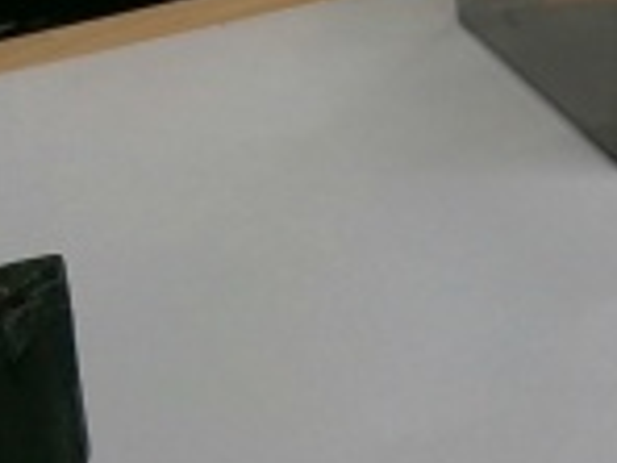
<question>Of point x=106, y=102 and point x=481, y=381, which one is farther from the camera?</question>
<answer>point x=106, y=102</answer>
<question>is point x=323, y=398 closer than 30 cm to the camera
Write 1 for yes and 0 for no.</question>
<answer>1</answer>
<question>What's the depth of point x=273, y=14 in this frame in cm? Roughly is fine. Leave out the unit.</question>
<answer>41</answer>
<question>What distance is there between point x=373, y=406 and point x=569, y=289 in cm? Roughly is fine. Leave out the unit.</question>
<answer>6</answer>
<question>Check whether the distance from the camera to point x=489, y=406 is below 13 cm. Write 1 for yes and 0 for no.</question>
<answer>0</answer>
<question>At what distance from the camera does point x=373, y=406 appear in cm? Roughly is fine. Leave out the unit.</question>
<answer>21</answer>
<question>What's the distance from my viewpoint to point x=569, y=289 in cm? Roughly is fine. Leave out the unit.</question>
<answer>24</answer>
